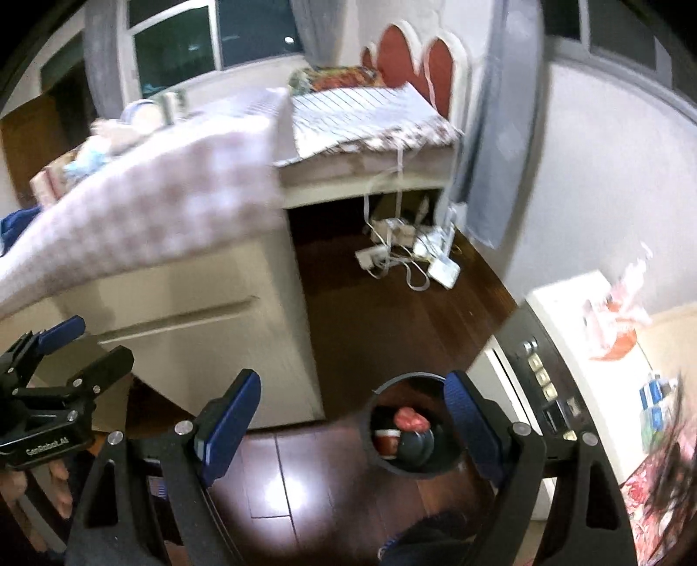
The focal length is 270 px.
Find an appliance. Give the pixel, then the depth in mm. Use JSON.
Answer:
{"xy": [548, 383], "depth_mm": 379}

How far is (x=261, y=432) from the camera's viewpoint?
704mm

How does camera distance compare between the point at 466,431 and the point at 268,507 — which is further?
the point at 268,507

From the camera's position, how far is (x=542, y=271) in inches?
28.15

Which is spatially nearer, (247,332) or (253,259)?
(253,259)

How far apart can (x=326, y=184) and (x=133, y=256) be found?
0.88 meters

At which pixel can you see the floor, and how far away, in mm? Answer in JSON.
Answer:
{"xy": [379, 314], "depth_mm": 978}

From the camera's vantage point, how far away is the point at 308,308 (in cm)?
100.4

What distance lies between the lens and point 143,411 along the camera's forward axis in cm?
71.3

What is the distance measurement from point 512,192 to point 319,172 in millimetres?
665

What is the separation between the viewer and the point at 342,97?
4.037ft

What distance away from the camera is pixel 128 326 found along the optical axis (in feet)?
0.85

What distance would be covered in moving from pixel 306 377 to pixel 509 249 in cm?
84.4

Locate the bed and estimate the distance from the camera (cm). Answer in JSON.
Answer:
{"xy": [356, 118], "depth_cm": 104.5}

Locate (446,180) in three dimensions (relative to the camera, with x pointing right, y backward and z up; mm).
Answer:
(431, -1061, 539)

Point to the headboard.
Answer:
(417, 61)

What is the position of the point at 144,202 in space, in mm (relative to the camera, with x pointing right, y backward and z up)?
(-162, -153, 77)

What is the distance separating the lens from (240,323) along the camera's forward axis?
305 millimetres

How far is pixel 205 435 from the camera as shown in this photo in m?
0.07

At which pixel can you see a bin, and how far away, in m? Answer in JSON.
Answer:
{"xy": [411, 428], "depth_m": 0.668}

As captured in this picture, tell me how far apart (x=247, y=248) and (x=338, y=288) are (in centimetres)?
82.5

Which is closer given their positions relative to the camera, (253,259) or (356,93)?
(253,259)
